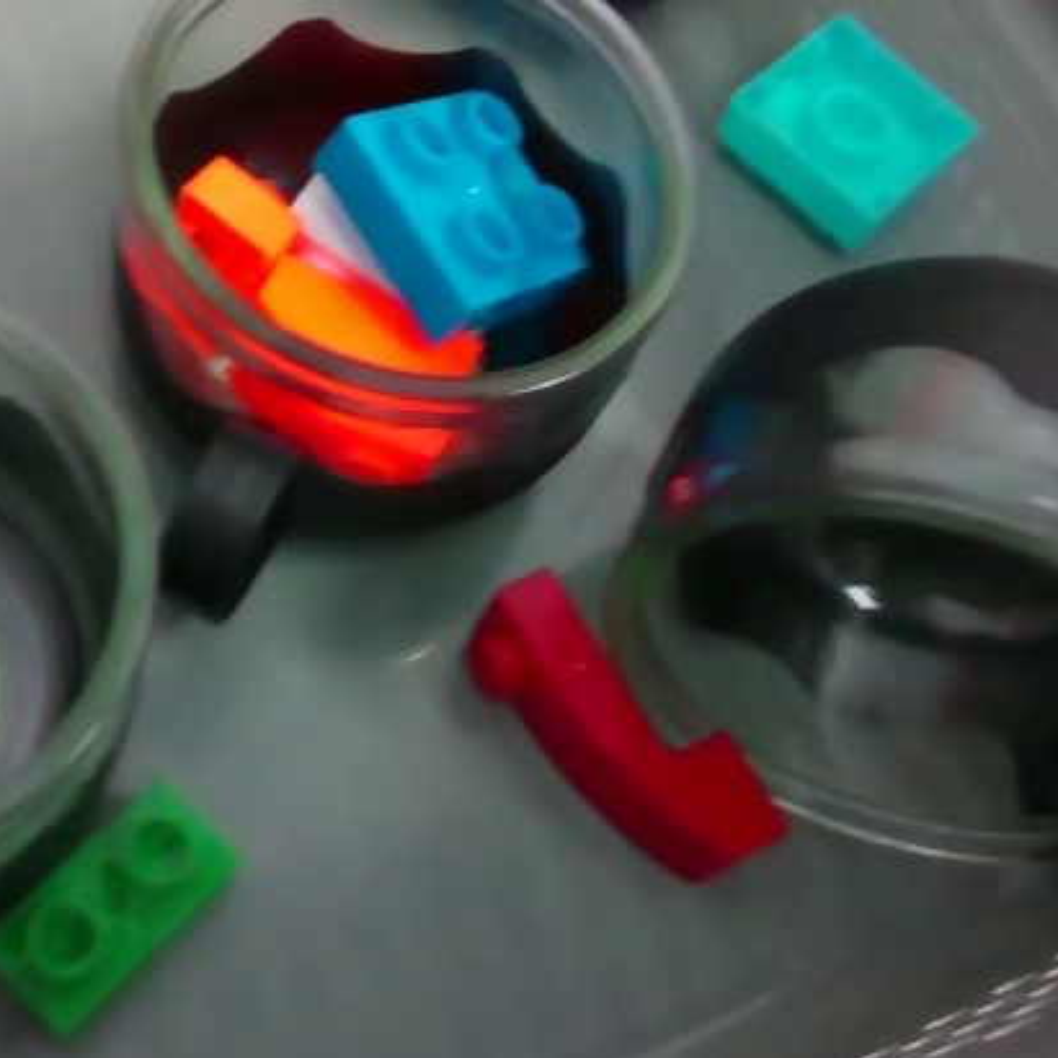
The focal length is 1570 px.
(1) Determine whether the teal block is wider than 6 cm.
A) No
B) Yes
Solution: A
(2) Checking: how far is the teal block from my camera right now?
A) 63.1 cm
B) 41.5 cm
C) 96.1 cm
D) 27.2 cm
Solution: D
